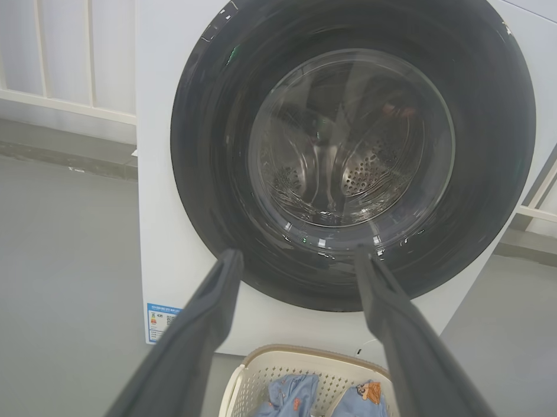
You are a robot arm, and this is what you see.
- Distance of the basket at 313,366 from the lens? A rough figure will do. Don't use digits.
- twenty inches
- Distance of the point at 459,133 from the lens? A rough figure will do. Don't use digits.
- fourteen inches
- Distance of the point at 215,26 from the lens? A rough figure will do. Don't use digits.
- twelve inches
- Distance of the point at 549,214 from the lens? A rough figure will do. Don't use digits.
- forty-six inches
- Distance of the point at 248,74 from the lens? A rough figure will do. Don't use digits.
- thirteen inches
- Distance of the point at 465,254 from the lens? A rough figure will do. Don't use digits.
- sixteen inches
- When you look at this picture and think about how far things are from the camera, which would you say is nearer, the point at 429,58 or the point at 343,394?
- the point at 429,58
